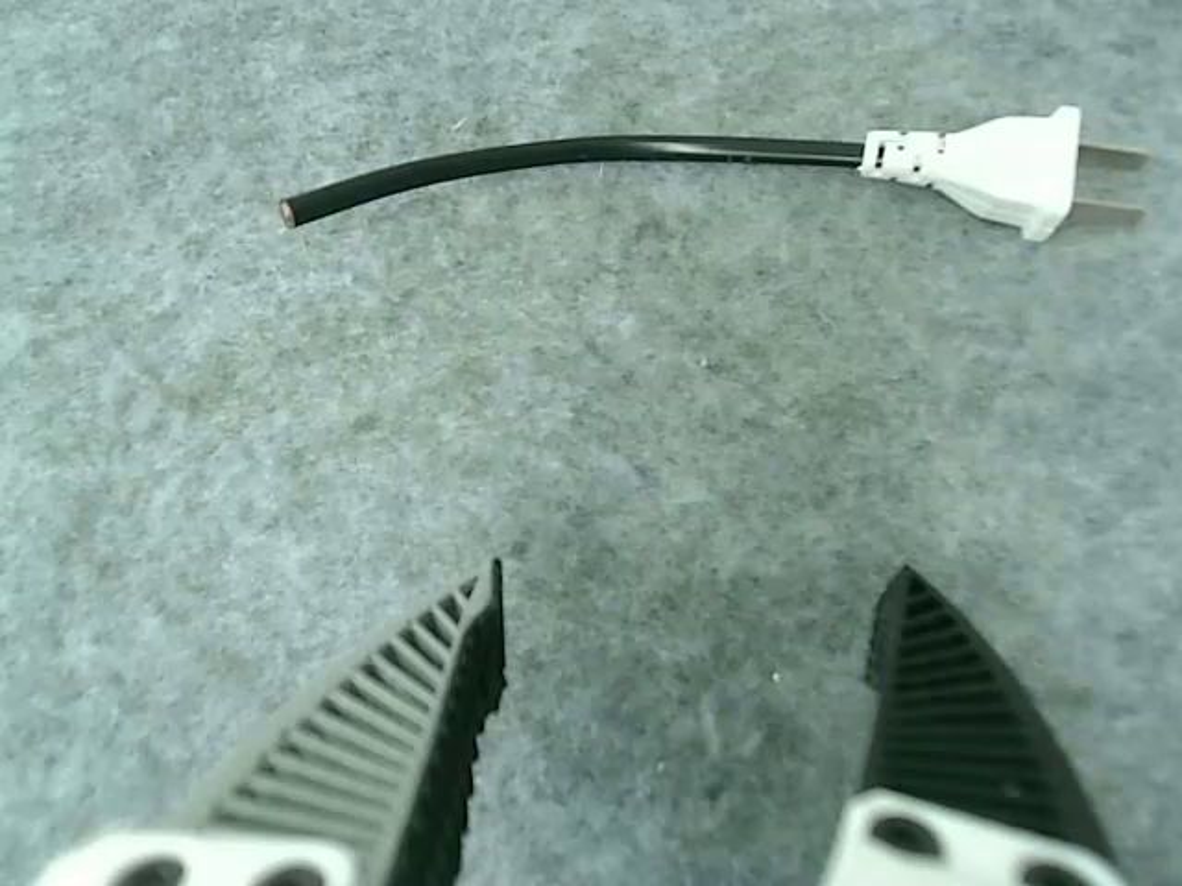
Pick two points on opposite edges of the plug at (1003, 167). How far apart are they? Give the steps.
Physical size ≈ 2.1 cm
Edge pixels: (997, 118), (1011, 224)
Size in the image = sqrt((1011 - 997)^2 + (224 - 118)^2) = 107 px
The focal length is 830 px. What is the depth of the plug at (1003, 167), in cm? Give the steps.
Distance from the camera = focal length * physical size / size in the image = 830 * 2.1 / 107 = 16.3 cm
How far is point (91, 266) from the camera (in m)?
0.190
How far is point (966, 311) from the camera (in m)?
0.164
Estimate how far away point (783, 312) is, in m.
0.168
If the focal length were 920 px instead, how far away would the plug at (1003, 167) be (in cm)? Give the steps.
Distance from the camera = focal length * physical size / size in the image = 920 * 2.1 / 107 = 18.1 cm
